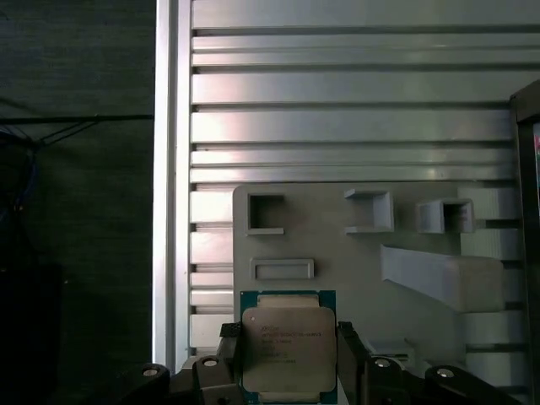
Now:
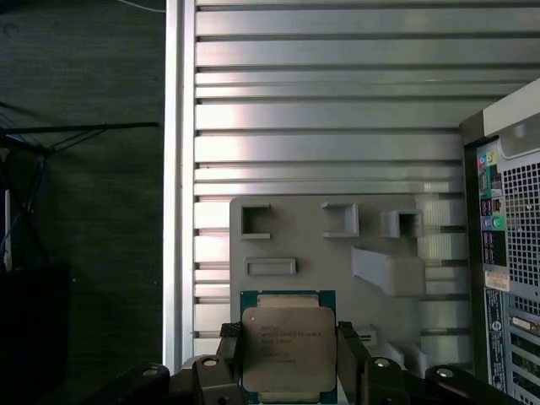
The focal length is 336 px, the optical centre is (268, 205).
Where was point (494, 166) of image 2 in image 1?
out of view
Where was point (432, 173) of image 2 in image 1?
[476, 156]
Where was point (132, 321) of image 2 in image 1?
[127, 325]
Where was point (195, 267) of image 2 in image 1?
[191, 270]
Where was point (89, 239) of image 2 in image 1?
[81, 238]
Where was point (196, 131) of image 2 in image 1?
[192, 106]
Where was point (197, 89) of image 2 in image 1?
[193, 55]
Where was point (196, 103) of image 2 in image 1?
[192, 72]
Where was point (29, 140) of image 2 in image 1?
[17, 133]
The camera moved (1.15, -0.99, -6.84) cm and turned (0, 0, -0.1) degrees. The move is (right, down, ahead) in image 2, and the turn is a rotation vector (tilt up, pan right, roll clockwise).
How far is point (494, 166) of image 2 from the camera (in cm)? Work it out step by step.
In image 1: out of view, so can't triangulate
Depth by eye ≈ 35.1 cm
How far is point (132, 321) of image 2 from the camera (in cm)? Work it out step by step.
In image 1: (127, 325)
Lens distortion: small
Without the rotation = (127, 325) rotated by (0, 0, 0.1) degrees = (127, 325)
Shift in x = 127 − 132 = -5 px, too small to triangulate
Depth by eye ≈ 121.5 cm
